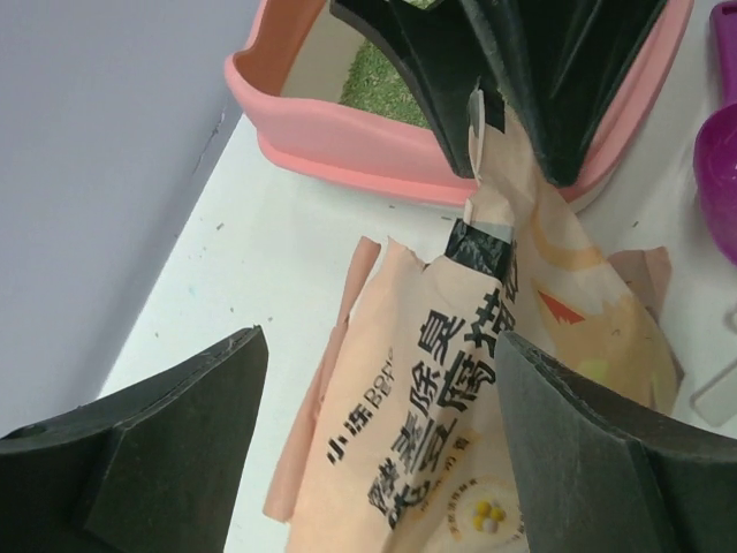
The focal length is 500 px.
Q1. How far is the spot at (50, 164) from where the picture was taken? Give it in meters.
A1. 0.580

Q2. how much further back is the spot at (411, 192) compared to the bag at (443, 381)
Give it in meters.
A2. 0.167

Q3. Estimate the camera's range to the spot at (139, 225). Give it in meters.
A3. 0.675

Q4. Between the bag at (443, 381) and the spot at (50, 164), what's the distance? Give it in meters.
A4. 0.562

Q5. Distance to the spot at (706, 68) exceeds distance to the spot at (560, 399) by how much? Give it in meters.
A5. 0.284

Q6. What is the true 3D distance from the spot at (647, 136) to the spot at (329, 154)? Give it in meters.
A6. 0.254

